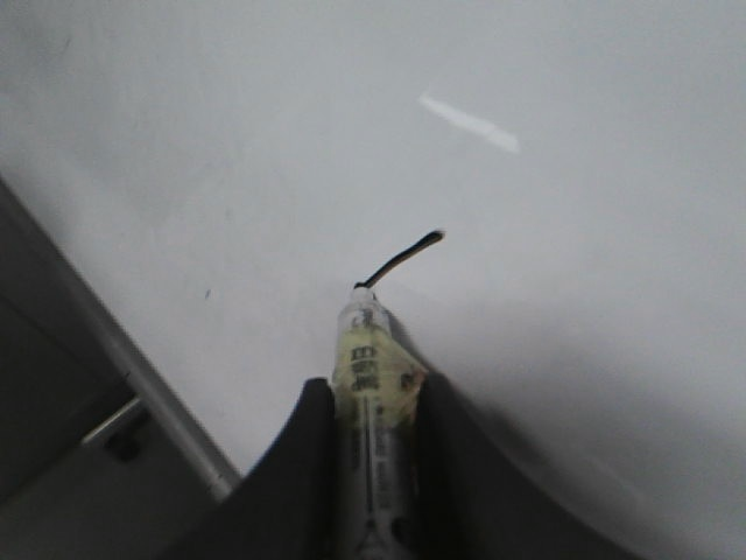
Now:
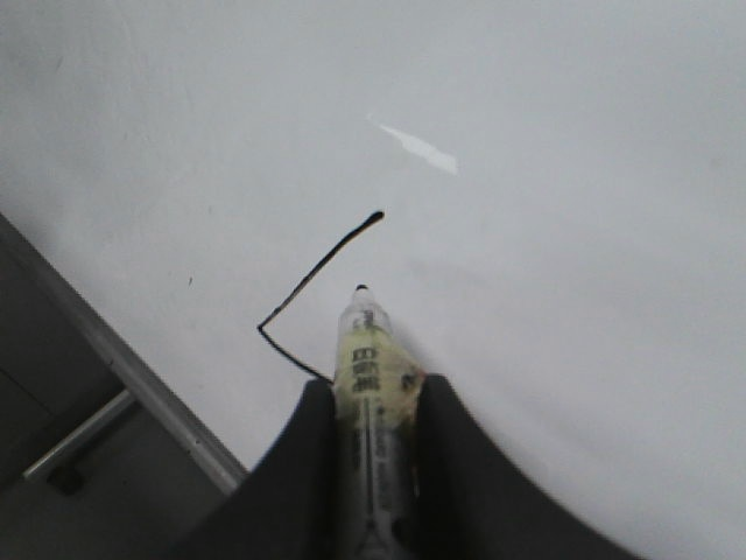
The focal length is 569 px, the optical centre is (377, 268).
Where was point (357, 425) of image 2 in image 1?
on the gripper
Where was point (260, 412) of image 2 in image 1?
hidden
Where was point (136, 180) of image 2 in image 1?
[146, 171]
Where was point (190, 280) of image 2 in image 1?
[206, 291]
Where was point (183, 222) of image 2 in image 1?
[196, 223]
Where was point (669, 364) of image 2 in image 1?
out of view
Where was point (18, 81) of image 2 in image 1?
[26, 56]
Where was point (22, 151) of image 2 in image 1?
[35, 135]
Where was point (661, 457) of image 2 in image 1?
out of view
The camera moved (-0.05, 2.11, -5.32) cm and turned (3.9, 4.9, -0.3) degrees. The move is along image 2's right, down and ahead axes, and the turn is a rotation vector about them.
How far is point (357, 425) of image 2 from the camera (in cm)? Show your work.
Match in image 1: it moves with the camera, so can't triangulate
Depth by eye ≈ 9.5 cm
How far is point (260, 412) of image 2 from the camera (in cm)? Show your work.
Match in image 1: hidden, so can't triangulate
Depth by eye ≈ 27.9 cm
